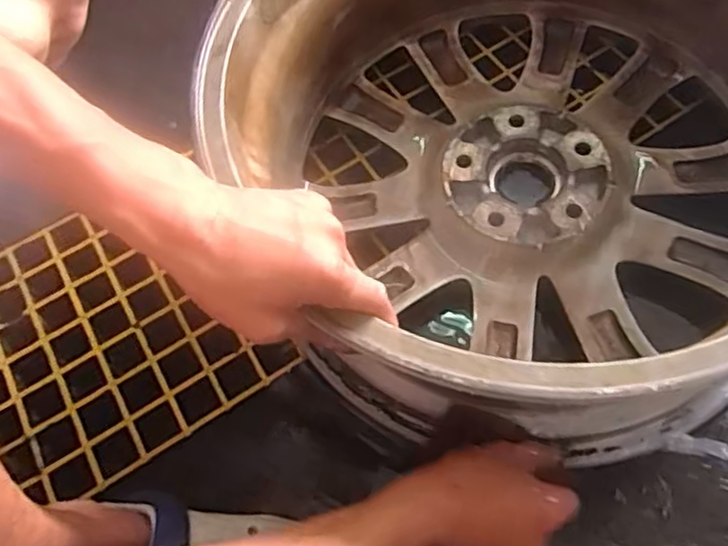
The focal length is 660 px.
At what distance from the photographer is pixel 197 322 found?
0.61 metres

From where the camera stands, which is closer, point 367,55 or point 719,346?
point 719,346

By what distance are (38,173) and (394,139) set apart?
0.37m

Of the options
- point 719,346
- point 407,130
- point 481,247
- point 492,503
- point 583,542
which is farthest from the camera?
point 407,130

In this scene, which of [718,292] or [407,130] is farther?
[407,130]

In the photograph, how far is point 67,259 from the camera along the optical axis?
65.8 cm

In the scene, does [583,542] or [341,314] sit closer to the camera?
[341,314]

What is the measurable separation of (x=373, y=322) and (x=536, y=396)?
0.10 meters

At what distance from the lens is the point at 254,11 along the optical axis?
510mm

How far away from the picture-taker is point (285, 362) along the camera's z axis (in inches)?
22.87

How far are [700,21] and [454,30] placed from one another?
0.784ft

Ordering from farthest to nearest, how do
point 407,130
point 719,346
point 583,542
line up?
point 407,130, point 583,542, point 719,346

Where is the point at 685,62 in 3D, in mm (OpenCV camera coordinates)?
(312, -205, 601)

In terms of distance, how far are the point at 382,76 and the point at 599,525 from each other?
0.49 metres

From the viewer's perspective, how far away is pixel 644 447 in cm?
49.3

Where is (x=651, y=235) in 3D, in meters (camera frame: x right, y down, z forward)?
(0.250, -0.033, 0.549)

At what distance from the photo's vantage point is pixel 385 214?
1.950 ft

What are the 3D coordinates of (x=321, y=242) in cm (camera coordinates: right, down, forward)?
(-2.0, -1.7, 34.5)

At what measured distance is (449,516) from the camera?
40.3 cm

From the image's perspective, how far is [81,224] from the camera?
67.9 cm

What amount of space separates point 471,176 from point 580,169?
0.10m

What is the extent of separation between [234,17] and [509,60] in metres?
0.35

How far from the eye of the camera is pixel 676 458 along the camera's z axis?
1.631 ft
